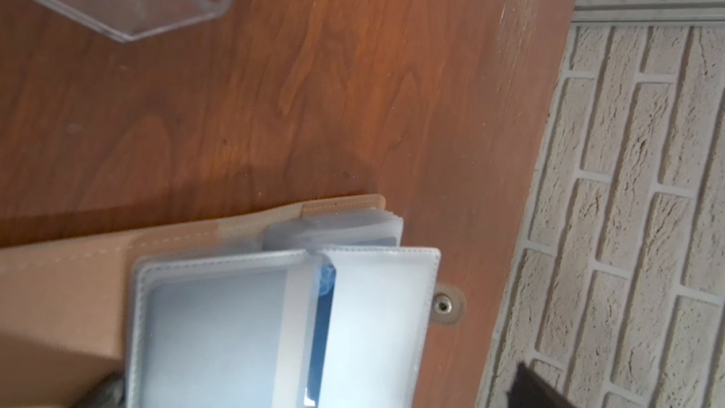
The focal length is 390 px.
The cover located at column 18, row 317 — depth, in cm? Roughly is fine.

8

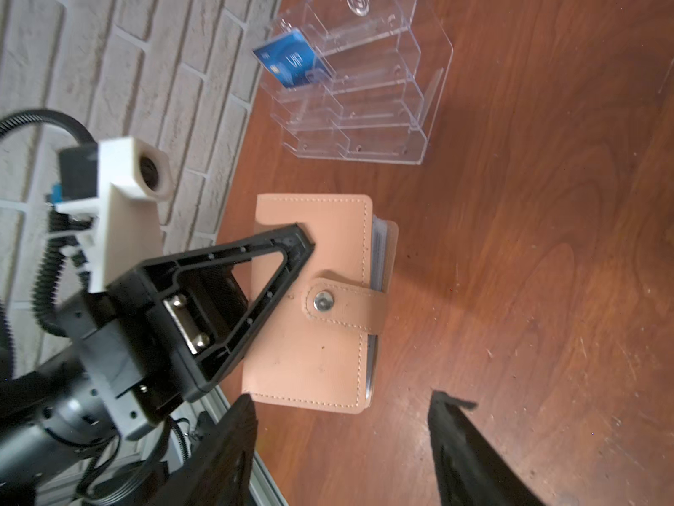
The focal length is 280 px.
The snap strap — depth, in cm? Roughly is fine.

15

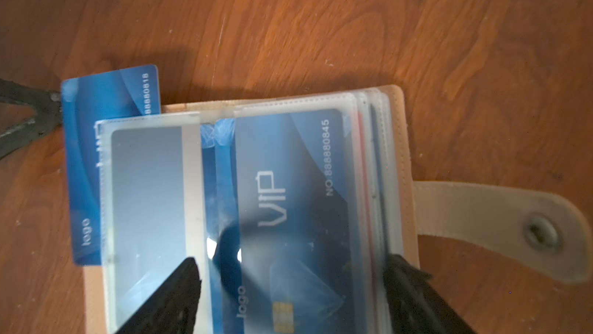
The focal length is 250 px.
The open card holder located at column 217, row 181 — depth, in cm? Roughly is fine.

10

